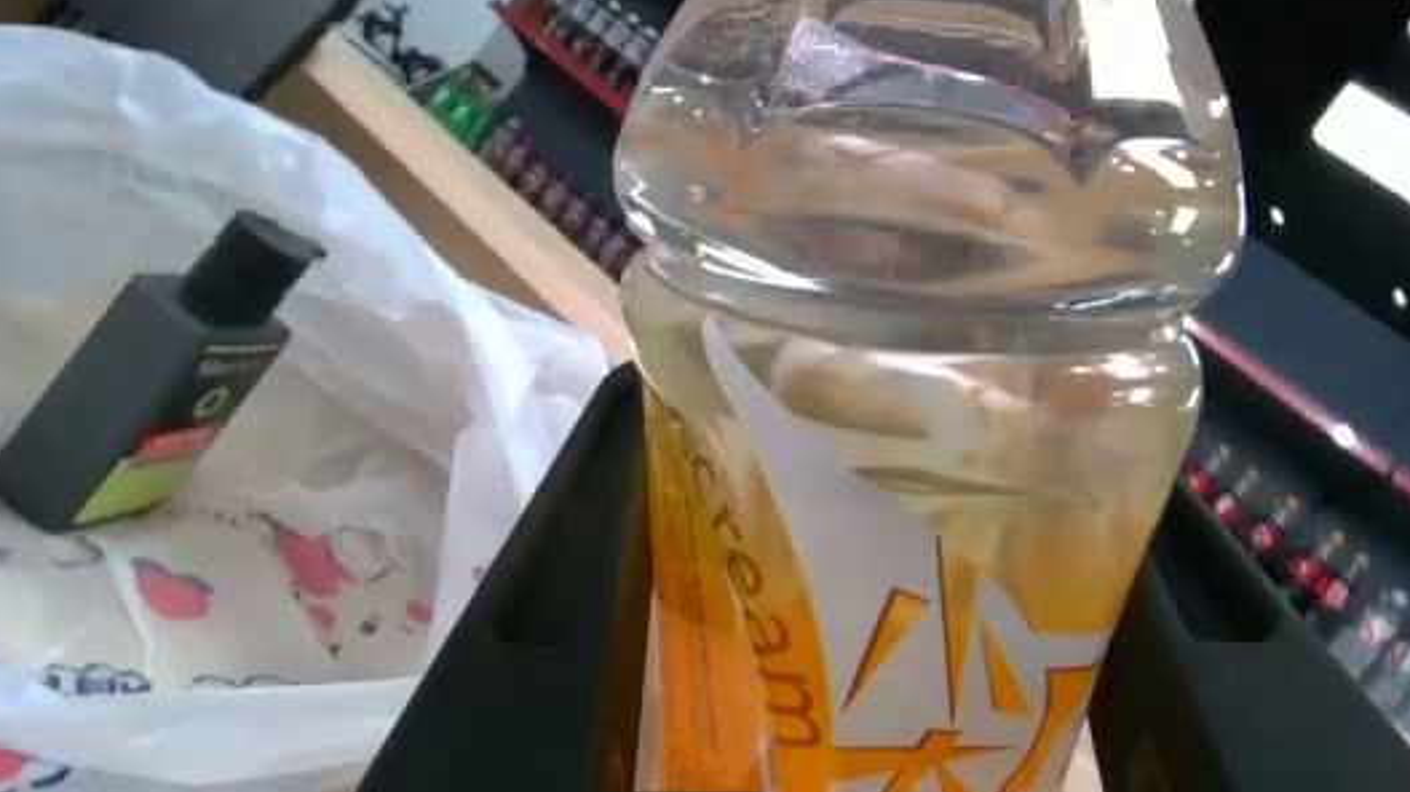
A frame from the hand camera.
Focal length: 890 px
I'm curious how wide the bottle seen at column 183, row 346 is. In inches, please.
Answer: 2.2 in.
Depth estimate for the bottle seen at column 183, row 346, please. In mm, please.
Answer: 290 mm.
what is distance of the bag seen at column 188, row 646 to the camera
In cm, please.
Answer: 30.2 cm.
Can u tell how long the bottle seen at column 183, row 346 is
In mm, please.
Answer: 130 mm.
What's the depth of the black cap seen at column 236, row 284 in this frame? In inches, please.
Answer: 11.8 in.
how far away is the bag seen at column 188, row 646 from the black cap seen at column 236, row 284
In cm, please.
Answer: 12.5 cm.
